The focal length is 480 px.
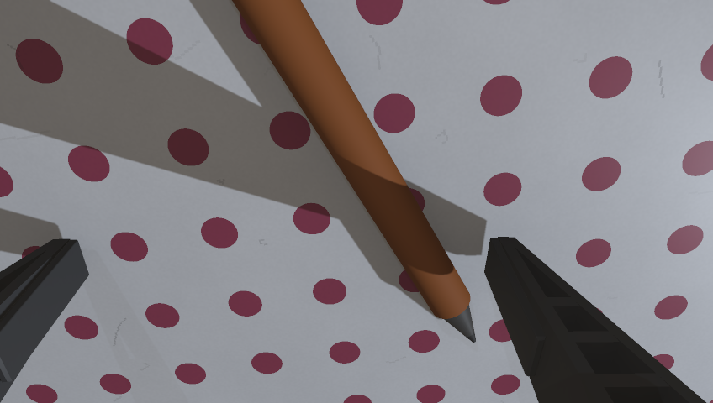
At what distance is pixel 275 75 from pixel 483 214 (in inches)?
2.31

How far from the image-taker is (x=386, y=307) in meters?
0.132

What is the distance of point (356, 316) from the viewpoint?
0.133 metres

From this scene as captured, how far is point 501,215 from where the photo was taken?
0.387 feet

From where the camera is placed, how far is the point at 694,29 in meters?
0.097

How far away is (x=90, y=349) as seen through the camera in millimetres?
136

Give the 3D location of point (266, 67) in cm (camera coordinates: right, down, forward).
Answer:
(-1.8, -2.7, 9.9)

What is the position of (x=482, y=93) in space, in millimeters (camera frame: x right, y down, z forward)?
(27, -23, 103)

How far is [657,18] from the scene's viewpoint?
96 mm

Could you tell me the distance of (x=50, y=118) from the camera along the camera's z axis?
0.338 ft

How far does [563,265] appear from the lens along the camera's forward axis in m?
0.126

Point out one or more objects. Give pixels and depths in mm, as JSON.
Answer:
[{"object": "pen", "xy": [358, 151], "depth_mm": 97}]
